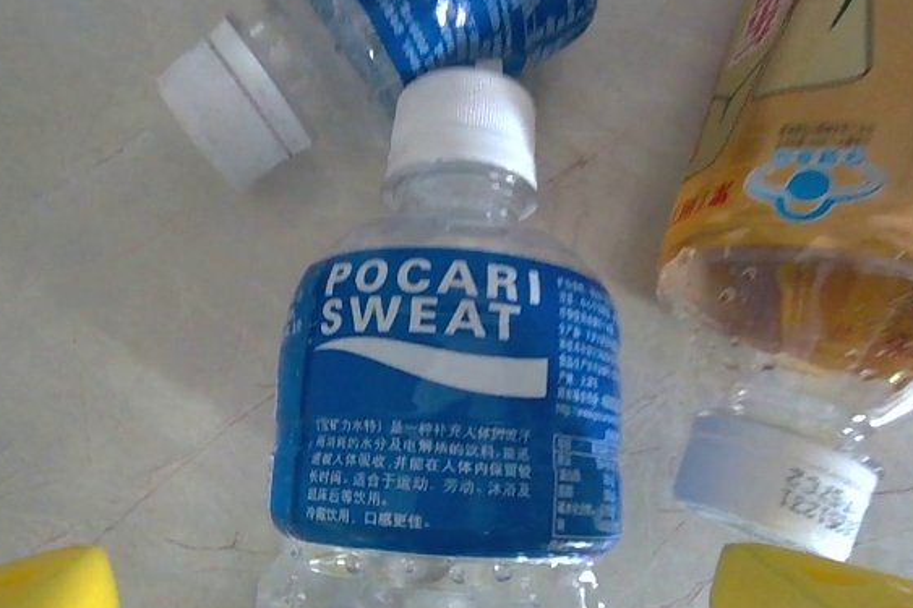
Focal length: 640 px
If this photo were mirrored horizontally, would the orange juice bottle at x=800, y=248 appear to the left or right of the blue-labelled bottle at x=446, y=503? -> left
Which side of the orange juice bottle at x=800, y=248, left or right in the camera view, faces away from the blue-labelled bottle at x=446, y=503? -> right
